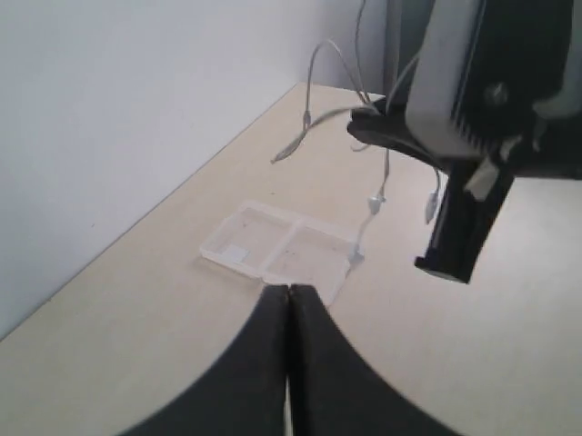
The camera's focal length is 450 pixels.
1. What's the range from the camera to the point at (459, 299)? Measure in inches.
19.4 in.
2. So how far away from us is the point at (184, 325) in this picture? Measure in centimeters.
49.4 cm.
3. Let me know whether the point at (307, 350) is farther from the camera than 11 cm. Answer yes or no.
No.
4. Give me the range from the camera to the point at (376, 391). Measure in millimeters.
71 mm.
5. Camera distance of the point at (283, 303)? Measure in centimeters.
10.2 cm.
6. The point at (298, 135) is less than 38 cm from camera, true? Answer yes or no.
No.
